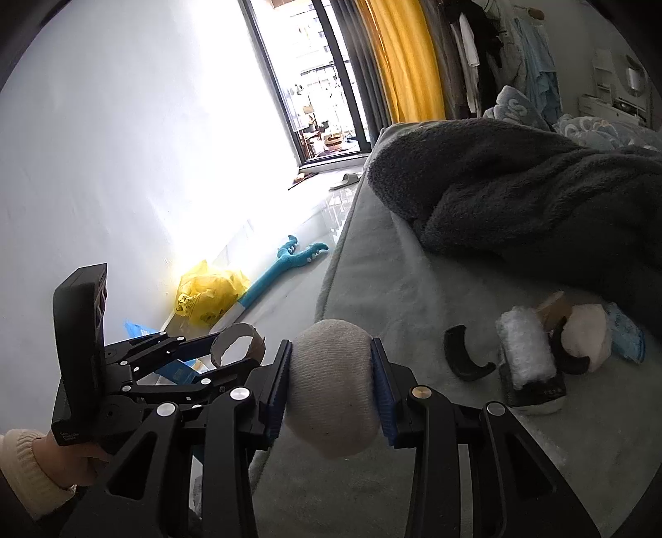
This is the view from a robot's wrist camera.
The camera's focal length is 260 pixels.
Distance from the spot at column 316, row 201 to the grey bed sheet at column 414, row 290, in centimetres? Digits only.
149.9
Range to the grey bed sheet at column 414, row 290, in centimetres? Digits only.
25.5
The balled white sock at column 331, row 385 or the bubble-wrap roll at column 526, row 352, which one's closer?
balled white sock
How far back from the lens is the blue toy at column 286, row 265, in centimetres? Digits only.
112.5
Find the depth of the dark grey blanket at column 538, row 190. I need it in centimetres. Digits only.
19.2
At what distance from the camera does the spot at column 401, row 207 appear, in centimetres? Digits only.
32.6
